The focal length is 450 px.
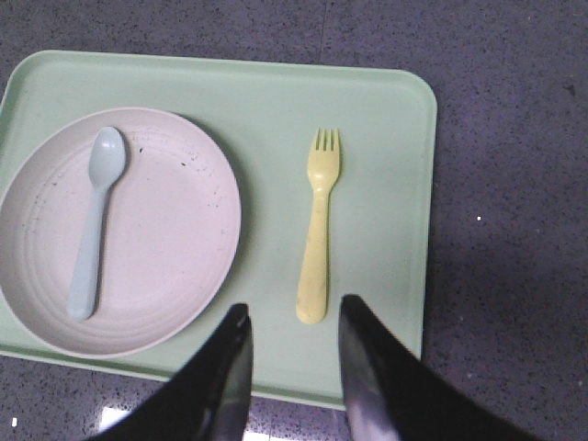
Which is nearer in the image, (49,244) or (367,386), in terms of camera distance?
(367,386)

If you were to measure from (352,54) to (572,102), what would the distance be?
18.2 centimetres

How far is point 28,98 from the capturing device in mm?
418

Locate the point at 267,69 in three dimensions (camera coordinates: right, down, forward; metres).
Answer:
(-0.020, -0.121, 0.392)

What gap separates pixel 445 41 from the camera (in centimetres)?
39.1

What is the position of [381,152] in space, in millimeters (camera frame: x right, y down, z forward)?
(74, -47, 368)

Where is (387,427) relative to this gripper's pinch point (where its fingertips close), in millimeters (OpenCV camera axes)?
(11, 0, -50)

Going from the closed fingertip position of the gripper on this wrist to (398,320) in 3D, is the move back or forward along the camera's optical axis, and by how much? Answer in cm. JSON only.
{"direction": "forward", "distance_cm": 21.4}

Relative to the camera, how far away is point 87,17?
0.44 m

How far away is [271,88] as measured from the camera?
39.3cm

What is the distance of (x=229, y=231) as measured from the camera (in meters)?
0.35

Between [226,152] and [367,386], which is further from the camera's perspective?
[226,152]

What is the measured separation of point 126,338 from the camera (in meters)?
0.33

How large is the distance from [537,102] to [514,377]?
0.21 meters

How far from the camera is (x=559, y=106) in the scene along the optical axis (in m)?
0.36

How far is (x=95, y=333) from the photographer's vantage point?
1.115ft

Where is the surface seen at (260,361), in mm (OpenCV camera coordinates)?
(-23, 111, 334)

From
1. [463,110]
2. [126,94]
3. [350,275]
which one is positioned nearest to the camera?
[350,275]

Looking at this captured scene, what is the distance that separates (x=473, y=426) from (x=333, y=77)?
14.03 inches

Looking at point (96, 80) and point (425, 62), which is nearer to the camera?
point (425, 62)

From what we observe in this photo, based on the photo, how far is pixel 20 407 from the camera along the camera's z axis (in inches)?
13.59

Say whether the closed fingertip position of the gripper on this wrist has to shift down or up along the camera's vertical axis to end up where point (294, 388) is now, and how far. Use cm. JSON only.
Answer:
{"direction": "down", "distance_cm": 9.4}

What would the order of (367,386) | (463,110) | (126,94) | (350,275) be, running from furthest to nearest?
(126,94)
(463,110)
(350,275)
(367,386)

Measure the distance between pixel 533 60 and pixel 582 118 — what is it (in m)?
0.06

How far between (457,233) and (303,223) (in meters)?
0.12

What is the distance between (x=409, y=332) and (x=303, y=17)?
286 mm

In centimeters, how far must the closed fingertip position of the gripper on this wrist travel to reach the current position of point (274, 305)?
23.1
